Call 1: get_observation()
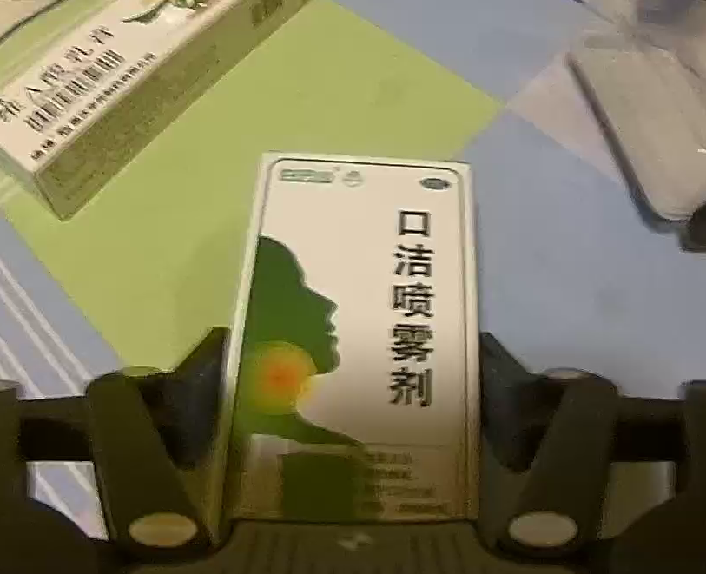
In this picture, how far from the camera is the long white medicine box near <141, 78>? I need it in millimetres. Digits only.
185

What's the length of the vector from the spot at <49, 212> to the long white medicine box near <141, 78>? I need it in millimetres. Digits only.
53

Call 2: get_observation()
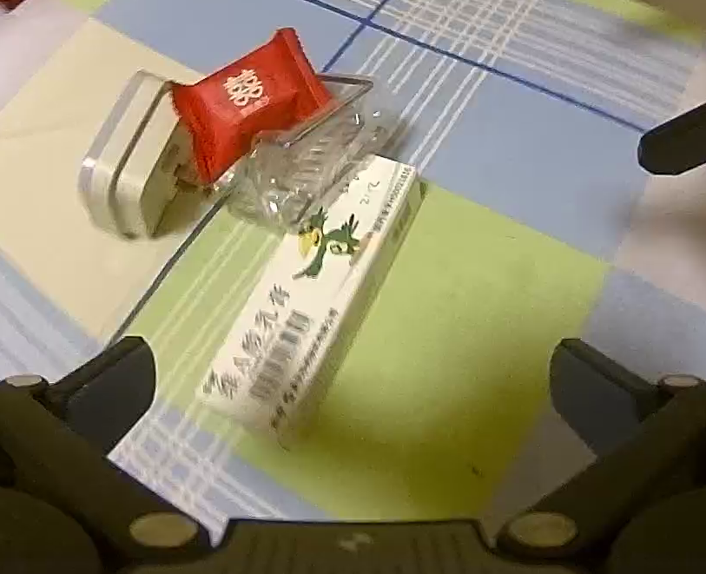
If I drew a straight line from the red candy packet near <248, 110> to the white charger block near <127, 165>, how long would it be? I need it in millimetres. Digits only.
56

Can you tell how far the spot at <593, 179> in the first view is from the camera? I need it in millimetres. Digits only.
203

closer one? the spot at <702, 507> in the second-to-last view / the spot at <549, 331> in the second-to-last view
spot at <702, 507> in the second-to-last view

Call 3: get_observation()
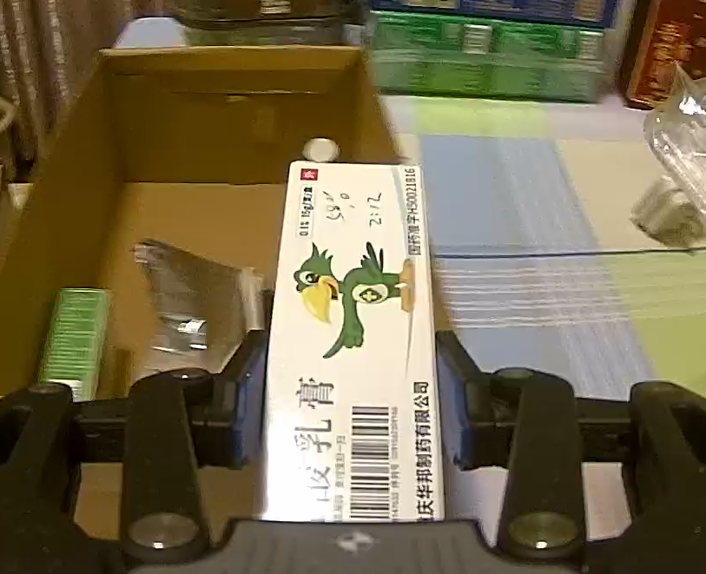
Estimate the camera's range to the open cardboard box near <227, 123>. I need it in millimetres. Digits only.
516

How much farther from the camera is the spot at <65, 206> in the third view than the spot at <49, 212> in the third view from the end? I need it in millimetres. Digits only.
203

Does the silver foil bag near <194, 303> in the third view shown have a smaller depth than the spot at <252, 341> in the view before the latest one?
no

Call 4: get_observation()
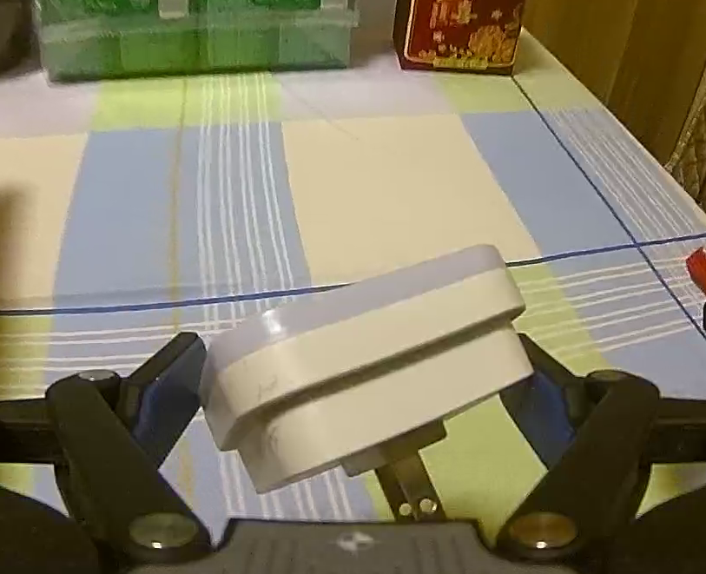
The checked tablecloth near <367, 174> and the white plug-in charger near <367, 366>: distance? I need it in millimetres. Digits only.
349

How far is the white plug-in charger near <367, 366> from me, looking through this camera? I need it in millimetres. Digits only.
111

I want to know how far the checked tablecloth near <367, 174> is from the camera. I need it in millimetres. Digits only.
447

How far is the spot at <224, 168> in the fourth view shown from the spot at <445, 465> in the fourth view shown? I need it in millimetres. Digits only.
255

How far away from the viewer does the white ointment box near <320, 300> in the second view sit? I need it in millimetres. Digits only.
251

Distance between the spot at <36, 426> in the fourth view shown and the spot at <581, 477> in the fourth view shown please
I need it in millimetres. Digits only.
78

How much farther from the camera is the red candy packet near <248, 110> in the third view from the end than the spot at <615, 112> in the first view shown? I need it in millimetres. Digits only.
51

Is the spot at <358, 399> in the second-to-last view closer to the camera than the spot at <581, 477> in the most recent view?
no

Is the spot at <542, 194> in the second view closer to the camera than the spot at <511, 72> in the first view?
no

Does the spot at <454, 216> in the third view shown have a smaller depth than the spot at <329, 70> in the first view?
no

